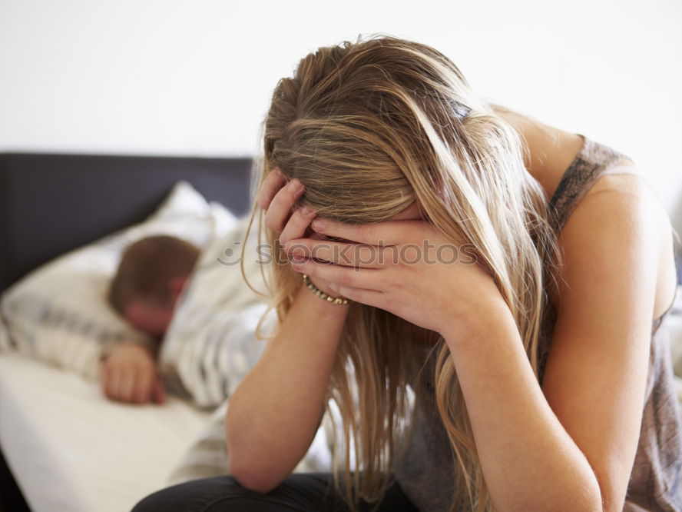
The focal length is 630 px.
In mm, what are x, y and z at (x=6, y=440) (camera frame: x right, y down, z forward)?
(-685, 378, 1306)

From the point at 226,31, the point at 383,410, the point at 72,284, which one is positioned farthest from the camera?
the point at 226,31

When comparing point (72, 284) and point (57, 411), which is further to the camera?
point (72, 284)

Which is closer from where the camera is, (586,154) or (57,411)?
(586,154)

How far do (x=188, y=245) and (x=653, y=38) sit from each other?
81.0 inches

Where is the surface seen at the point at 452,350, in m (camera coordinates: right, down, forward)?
(0.12, 0.10, 0.67)

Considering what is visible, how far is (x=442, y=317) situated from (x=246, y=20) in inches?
60.9

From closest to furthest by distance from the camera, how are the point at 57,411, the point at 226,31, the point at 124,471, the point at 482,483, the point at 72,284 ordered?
the point at 482,483, the point at 124,471, the point at 57,411, the point at 72,284, the point at 226,31

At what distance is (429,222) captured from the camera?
2.20ft

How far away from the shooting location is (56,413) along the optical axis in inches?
49.5

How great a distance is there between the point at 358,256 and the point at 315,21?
1536mm

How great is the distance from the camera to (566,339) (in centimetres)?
70

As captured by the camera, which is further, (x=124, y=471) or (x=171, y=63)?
(x=171, y=63)

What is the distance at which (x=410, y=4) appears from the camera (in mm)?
2150

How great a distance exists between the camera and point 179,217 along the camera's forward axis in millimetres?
1761

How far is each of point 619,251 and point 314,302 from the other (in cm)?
36

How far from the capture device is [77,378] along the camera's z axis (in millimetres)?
1470

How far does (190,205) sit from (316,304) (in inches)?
43.9

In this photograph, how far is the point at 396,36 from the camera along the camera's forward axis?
0.72 metres

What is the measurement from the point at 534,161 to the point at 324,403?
42 centimetres

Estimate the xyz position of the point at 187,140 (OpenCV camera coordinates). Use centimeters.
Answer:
(-47, -35, 194)

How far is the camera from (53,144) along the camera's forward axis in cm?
175

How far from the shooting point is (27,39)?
166 centimetres
